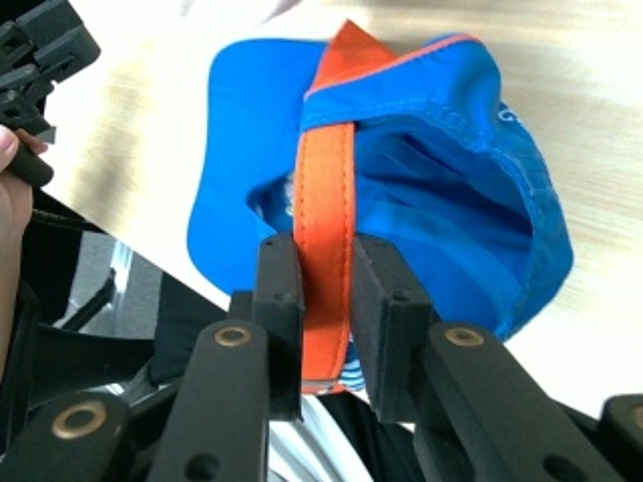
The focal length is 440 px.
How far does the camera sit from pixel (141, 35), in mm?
Looks like 370 mm.
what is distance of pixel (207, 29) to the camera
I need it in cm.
That's 32.7 cm.
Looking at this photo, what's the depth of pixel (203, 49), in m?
The depth is 0.329 m.
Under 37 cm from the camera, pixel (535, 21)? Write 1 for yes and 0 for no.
1
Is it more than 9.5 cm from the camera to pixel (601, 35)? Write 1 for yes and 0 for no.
1
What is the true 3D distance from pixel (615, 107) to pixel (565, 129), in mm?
Roughly 19 mm in a straight line.
